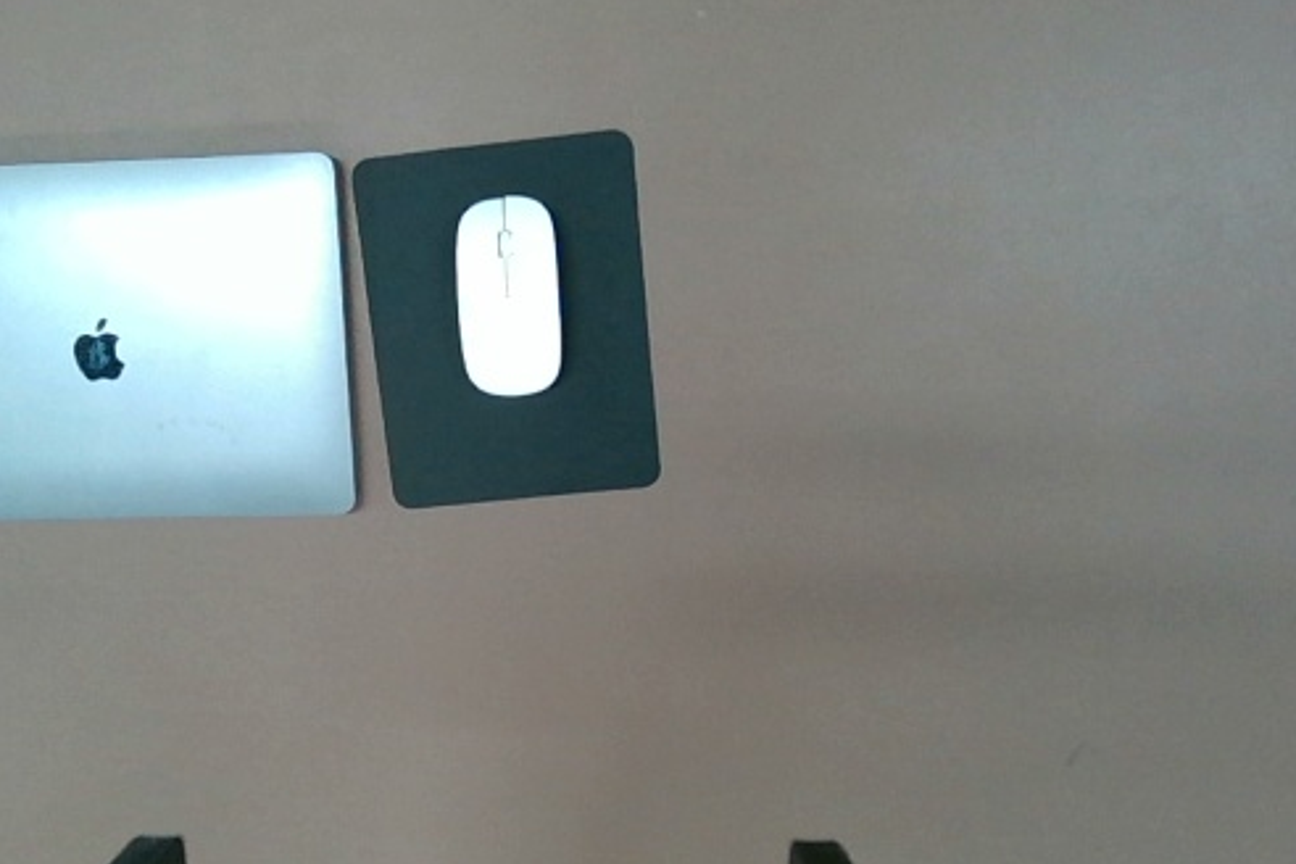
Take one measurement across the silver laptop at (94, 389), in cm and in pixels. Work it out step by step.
Real size ≈ 21.0 cm
Edge pixels: (86, 165), (100, 517)
Size in pixels = sqrt((100 - 86)^2 + (517 - 165)^2) = 352 px
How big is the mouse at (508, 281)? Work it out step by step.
Real size ≈ 11.5 cm
Edge pixels: (508, 196), (508, 396)
Size in pixels = 396 - 196 = 200 px
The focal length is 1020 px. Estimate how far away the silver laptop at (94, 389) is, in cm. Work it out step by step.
Depth = focal length * real size / size in pixels = 1020 * 21.0 / 352 = 60.9 cm
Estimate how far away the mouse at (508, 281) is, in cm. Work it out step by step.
Depth = focal length * real size / size in pixels = 1020 * 11.5 / 200 = 58.6 cm
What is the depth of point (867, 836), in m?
0.658
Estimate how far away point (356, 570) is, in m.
0.635
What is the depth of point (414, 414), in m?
0.616
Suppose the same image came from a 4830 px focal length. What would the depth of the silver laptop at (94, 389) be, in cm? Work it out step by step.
Depth = focal length * real size / size in pixels = 4830 * 21.0 / 352 = 288.2 cm
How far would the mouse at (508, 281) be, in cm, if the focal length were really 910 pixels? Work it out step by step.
Depth = focal length * real size / size in pixels = 910 * 11.5 / 200 = 52.3 cm
